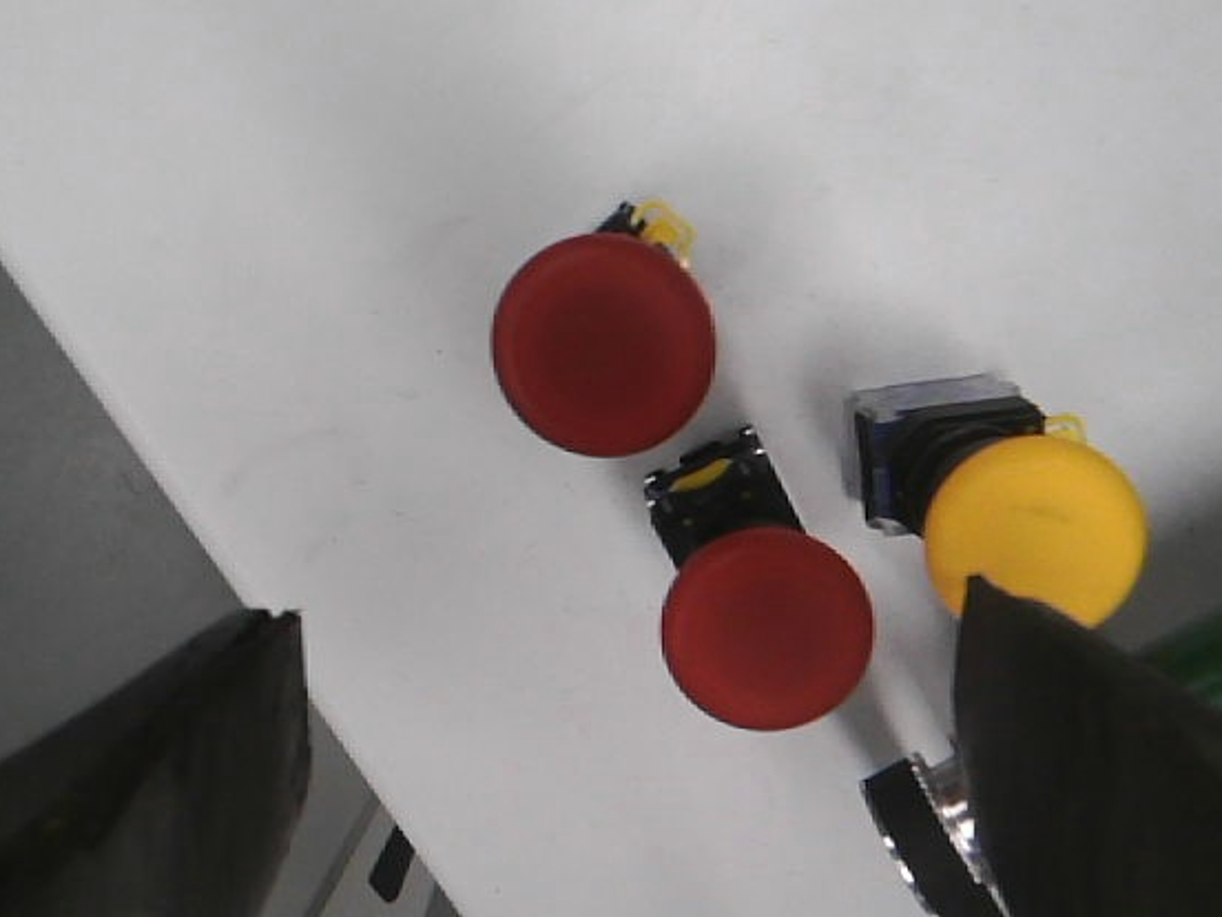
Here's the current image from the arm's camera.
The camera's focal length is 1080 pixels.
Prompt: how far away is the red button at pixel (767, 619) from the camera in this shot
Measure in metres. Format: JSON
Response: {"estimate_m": 0.195}

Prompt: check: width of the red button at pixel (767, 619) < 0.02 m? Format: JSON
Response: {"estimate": false}

